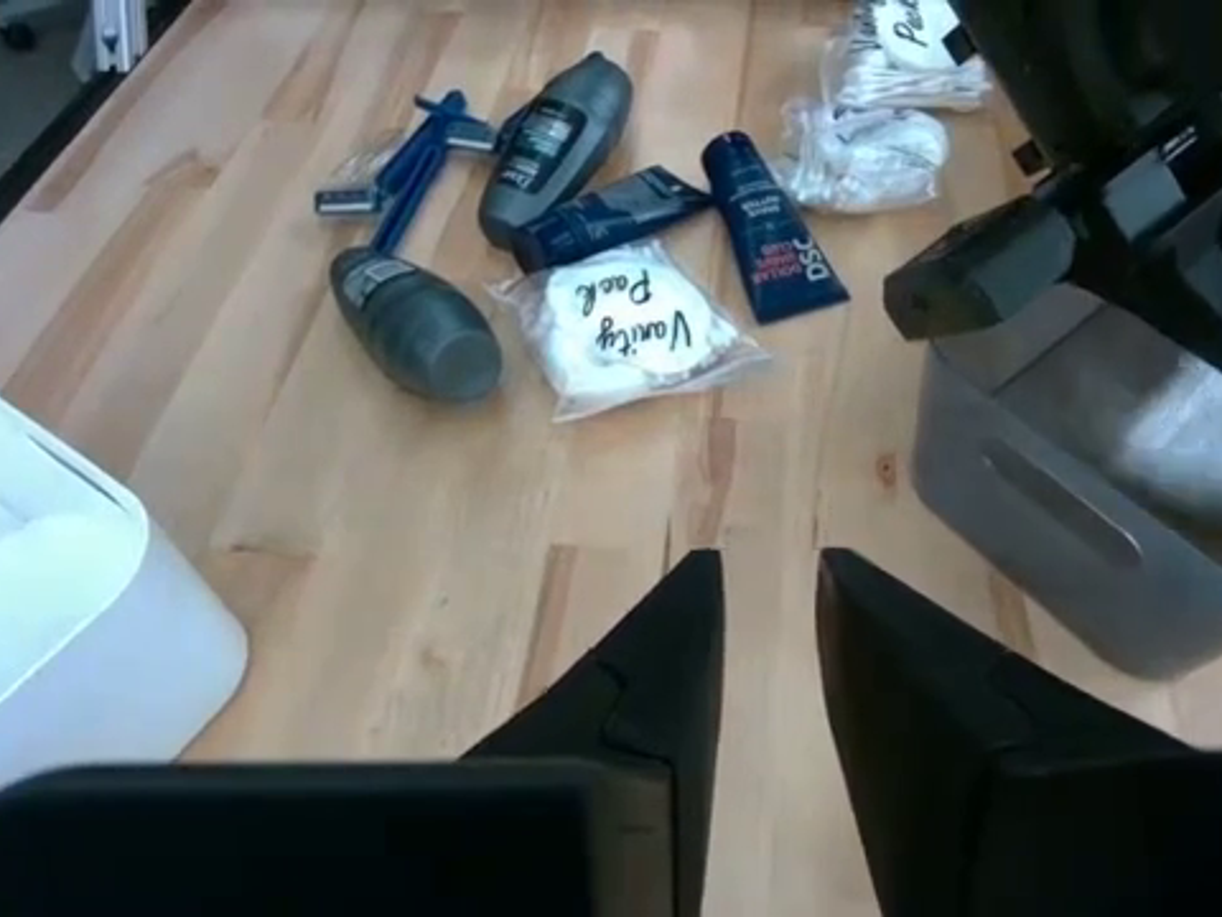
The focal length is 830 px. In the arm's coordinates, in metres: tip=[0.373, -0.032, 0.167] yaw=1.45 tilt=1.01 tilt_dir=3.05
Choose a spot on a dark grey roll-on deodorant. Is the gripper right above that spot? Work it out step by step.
Dark grey roll-on deodorant: at (413, 317)
Spot straight below the gripper: (768, 868)
Gap right in the image ≈ -0.132 m
Gap up in the image ≈ 0.189 m
Image right, in the arm's axes = (cos(yaw), sin(yaw)) = (cos(1.45), sin(1.45)) = (0.121, 0.993)
Image up, in the arm's axes = (-sin(yaw), cos(yaw)) = (-0.993, 0.121)
Move = gap right * image right + gap up * image up = -0.132 * (0.121, 0.993) + 0.189 * (-0.993, 0.121) = (-0.204, -0.108) m
Goal = tip + move = (0.373, -0.032) + (-0.204, -0.108) = (0.169, -0.140) m
Length of the move = sqrt((-0.204)^2 + (-0.108)^2) = 0.231 m
Lined up (within 0.02 m)? 0.231 >= 0.02, so no
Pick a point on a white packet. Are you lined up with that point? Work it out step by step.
White packet: at (635, 340)
Spot straight below the gripper: (768, 868)
Gap right in the image ≈ -0.046 m
Gap up in the image ≈ 0.192 m
Image right, in the arm's axes = (cos(yaw), sin(yaw)) = (cos(1.45), sin(1.45)) = (0.121, 0.993)
Image up, in the arm's axes = (-sin(yaw), cos(yaw)) = (-0.993, 0.121)
Move = gap right * image right + gap up * image up = -0.046 * (0.121, 0.993) + 0.192 * (-0.993, 0.121) = (-0.196, -0.022) m
Goal = tip + move = (0.373, -0.032) + (-0.196, -0.022) = (0.177, -0.054) m
Length of the move = sqrt((-0.196)^2 + (-0.022)^2) = 0.197 m
Lined up (within 0.02 m)? 0.197 >= 0.02, so no
